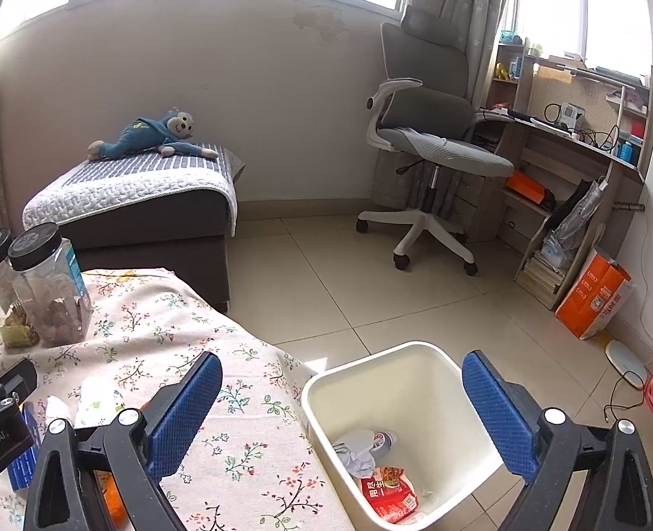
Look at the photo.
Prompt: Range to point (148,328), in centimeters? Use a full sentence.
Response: From the lens, point (148,328) is about 35.8 centimeters away.

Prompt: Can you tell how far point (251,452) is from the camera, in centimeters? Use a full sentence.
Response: The distance from the camera to point (251,452) is 25.2 centimeters.

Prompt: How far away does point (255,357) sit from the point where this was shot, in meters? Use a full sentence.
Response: Along the camera's viewing axis, point (255,357) is 0.365 meters out.

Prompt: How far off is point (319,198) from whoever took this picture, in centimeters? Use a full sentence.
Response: Point (319,198) sits 142.4 centimeters from the camera.

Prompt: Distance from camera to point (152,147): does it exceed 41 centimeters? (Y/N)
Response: Y.

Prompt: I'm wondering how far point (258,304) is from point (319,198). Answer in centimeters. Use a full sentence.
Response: The segment joining point (319,198) and point (258,304) has a length of 73.5 centimeters.

